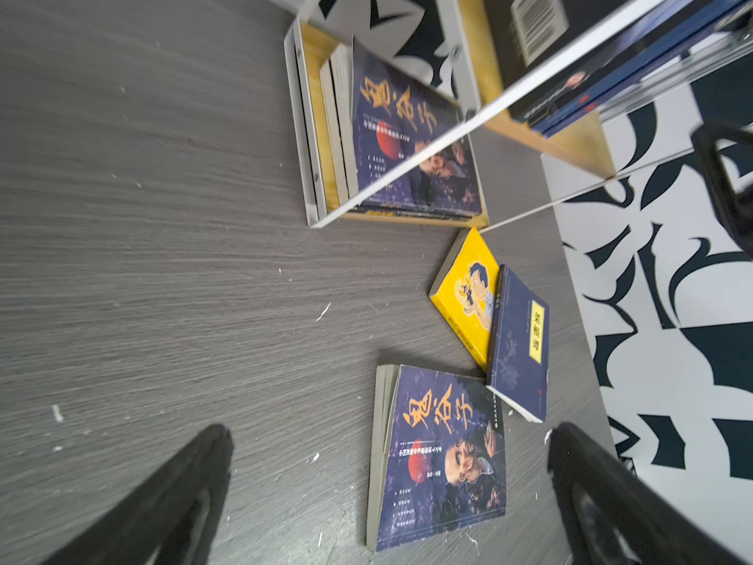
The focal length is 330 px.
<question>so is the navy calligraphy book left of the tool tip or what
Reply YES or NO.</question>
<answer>NO</answer>
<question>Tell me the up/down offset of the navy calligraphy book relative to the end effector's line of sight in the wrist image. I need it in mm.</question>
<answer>down: 257mm</answer>
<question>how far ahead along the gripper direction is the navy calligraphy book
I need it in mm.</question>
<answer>171mm</answer>
